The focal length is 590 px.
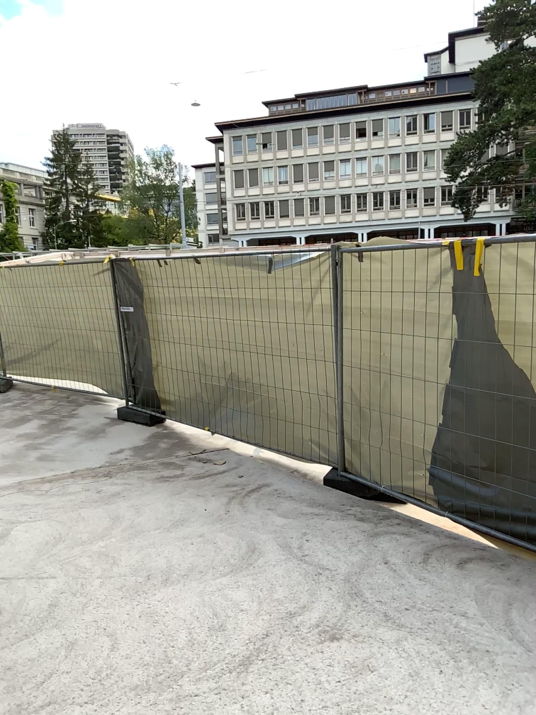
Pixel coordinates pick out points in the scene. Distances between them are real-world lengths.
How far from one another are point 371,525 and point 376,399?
1081mm

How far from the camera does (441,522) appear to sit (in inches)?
153

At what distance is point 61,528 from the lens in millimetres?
4094

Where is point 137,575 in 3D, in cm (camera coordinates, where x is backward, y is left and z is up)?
(-330, 73, -122)

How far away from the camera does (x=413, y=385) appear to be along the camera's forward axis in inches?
171

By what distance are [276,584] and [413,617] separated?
733 millimetres

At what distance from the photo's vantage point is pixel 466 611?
2764mm

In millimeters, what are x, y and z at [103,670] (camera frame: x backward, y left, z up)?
(-2457, 685, -1300)

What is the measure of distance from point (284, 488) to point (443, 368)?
1.56 metres

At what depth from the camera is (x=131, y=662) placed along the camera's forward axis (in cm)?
251

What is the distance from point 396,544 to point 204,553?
1.15 m

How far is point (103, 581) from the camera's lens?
326cm

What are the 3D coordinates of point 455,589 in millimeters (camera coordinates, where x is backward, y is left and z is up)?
(-2969, -928, -1167)

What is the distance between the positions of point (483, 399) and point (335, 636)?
5.89 ft

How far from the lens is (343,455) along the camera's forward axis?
16.1 feet

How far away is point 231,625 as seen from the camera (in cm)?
274

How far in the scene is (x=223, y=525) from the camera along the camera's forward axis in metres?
3.98
